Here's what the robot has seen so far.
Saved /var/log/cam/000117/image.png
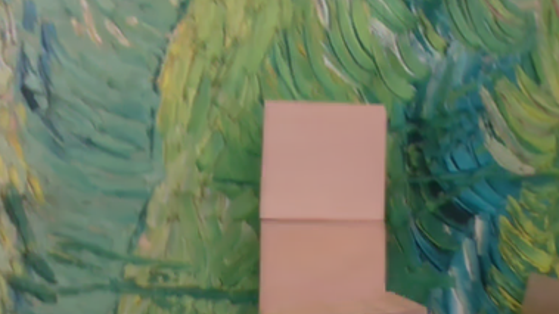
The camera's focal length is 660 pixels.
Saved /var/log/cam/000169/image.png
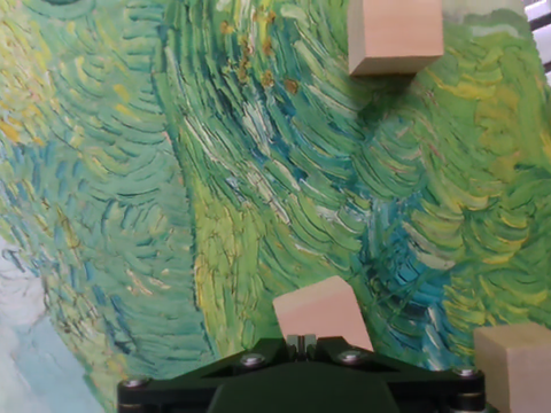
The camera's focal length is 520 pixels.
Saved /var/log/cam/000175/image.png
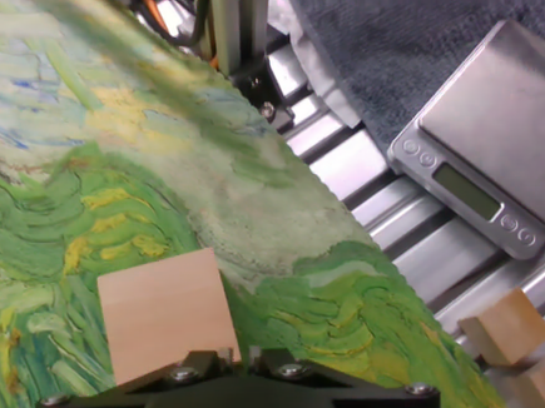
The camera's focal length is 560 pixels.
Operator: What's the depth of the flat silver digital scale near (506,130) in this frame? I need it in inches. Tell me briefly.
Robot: About 14.1 in from the camera.
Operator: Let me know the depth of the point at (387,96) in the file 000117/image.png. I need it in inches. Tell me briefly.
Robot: 15.1 in, roughly.
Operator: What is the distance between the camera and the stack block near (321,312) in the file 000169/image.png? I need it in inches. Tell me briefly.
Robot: Its depth is about 15.1 in.
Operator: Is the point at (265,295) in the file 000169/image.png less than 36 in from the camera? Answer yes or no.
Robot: yes
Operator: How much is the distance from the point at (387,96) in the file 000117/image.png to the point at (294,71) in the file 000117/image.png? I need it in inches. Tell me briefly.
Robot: Approximately 2.2 in.
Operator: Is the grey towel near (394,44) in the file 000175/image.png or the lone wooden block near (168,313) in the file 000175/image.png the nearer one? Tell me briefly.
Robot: The lone wooden block, by the look of it.
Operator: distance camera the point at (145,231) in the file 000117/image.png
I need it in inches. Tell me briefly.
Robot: That's 14.7 in.
